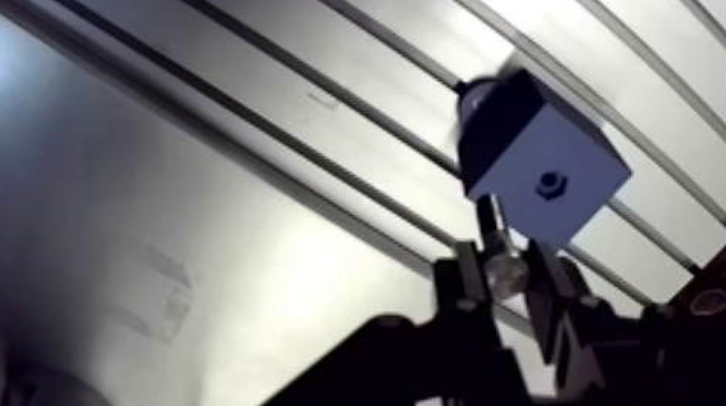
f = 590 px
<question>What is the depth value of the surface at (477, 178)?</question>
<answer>Roughly 0.343 metres.</answer>
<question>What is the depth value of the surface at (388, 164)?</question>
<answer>Roughly 0.414 metres.</answer>
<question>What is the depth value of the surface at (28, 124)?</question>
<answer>Roughly 0.402 metres.</answer>
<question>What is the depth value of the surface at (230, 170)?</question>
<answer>Roughly 0.410 metres.</answer>
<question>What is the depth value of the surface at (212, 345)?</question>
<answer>Roughly 0.495 metres.</answer>
